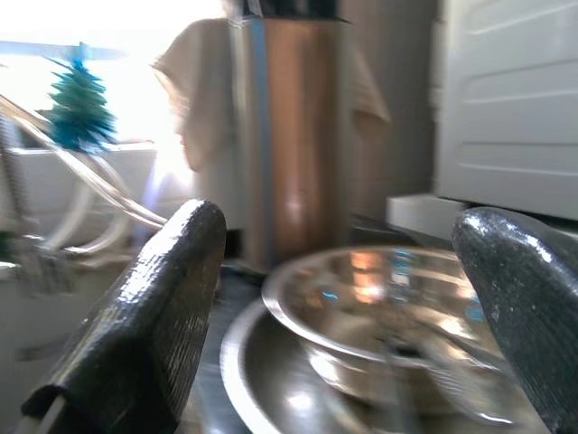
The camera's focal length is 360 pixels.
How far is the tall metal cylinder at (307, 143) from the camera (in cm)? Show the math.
Real span ≈ 10.6 cm
Endpoints: (240, 145), (350, 142)
Span in pixels = sqrt((350 - 240)^2 + (145 - 142)^2) = 110 px
Distance from the camera = focal length * real span / span in pixels = 360 * 10.6 / 110 = 34.7 cm
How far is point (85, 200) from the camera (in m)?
0.443
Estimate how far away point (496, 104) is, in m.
0.444
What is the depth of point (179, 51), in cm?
38.9
